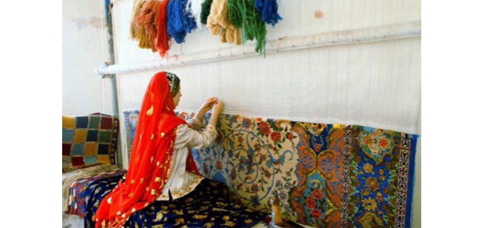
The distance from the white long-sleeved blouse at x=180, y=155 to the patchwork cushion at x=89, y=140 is 0.97 metres.
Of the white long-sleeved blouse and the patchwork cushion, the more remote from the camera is the patchwork cushion.
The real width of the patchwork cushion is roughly 0.51 metres.
